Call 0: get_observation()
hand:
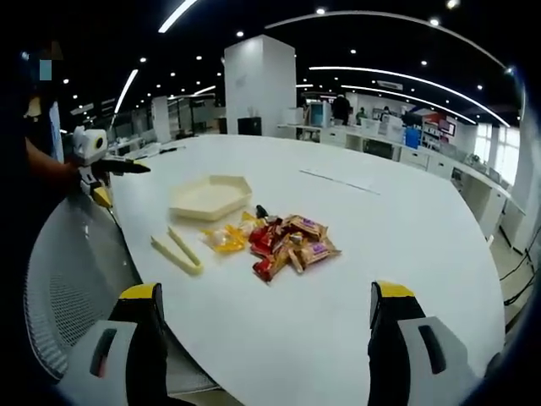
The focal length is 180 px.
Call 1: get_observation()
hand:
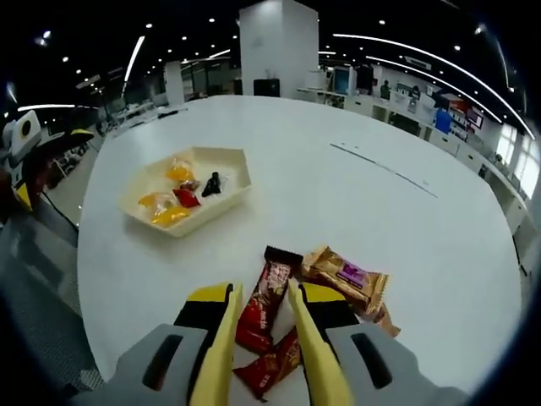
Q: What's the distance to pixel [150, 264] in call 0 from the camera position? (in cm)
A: 25.3 centimeters.
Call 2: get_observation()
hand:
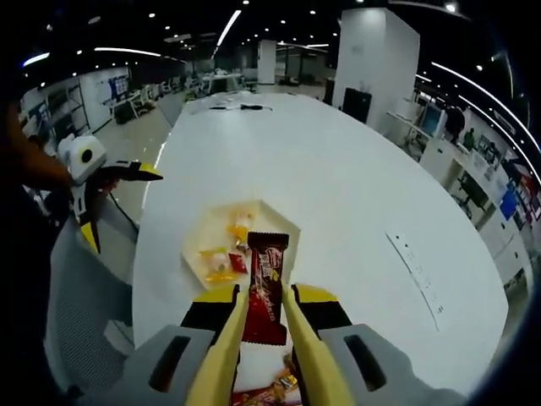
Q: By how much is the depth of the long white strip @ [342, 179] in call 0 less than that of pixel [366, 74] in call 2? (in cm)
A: 124.0 centimeters.
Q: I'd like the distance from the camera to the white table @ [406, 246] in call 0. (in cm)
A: 26.9 centimeters.
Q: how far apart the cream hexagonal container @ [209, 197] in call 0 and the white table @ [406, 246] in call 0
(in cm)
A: 47.8 centimeters.
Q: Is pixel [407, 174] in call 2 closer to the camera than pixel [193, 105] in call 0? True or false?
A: True.
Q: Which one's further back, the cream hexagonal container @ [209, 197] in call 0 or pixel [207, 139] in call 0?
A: Pixel [207, 139] in call 0.
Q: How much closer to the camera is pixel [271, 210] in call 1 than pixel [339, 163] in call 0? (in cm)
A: 49.8 centimeters.
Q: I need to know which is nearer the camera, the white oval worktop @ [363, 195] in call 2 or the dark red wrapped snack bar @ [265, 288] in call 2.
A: The dark red wrapped snack bar.
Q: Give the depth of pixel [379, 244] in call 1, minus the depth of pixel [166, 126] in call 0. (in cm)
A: -467.0 centimeters.
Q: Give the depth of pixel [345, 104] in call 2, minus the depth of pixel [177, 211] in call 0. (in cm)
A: 180.7 centimeters.
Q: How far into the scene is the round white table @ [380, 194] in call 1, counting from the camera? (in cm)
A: 25.5 centimeters.
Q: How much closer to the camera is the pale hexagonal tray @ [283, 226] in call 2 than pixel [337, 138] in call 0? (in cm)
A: 183.8 centimeters.
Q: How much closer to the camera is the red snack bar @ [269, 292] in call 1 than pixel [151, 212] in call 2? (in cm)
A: 25.0 centimeters.
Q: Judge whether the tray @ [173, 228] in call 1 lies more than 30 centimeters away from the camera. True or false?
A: False.
